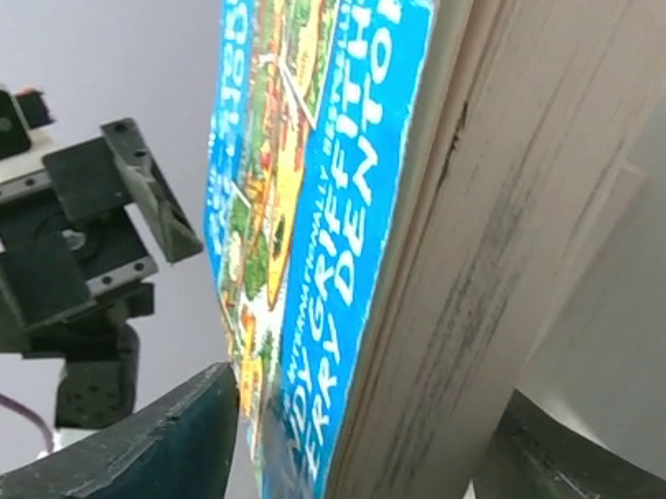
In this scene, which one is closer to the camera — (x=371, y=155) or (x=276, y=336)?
(x=371, y=155)

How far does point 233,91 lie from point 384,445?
14.7 centimetres

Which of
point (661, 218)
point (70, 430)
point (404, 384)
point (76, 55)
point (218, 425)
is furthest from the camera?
point (76, 55)

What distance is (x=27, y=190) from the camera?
406 mm

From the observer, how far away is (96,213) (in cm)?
40.1

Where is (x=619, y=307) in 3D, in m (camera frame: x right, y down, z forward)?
(0.075, 0.015, 0.164)

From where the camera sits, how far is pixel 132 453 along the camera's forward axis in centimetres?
9.2

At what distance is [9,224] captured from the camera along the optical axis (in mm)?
404

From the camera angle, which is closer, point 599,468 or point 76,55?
point 599,468

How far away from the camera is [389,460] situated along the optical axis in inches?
3.98

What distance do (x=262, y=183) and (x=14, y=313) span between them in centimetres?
24.0

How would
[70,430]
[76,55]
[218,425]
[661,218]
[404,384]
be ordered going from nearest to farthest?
[404,384] → [218,425] → [661,218] → [70,430] → [76,55]

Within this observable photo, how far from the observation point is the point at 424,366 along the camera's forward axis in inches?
3.68

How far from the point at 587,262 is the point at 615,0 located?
11.8 cm

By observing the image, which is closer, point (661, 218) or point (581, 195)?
point (581, 195)

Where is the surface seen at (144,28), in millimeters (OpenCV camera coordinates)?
(-196, -229, 704)

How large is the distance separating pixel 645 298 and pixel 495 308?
0.085 meters

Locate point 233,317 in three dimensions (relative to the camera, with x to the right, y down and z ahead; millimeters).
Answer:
(-29, 20, 193)

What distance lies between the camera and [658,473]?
0.138 metres

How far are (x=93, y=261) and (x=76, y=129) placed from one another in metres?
0.381

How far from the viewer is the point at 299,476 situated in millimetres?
117

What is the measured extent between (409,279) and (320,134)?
0.039 m

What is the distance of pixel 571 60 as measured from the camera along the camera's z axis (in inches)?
2.90
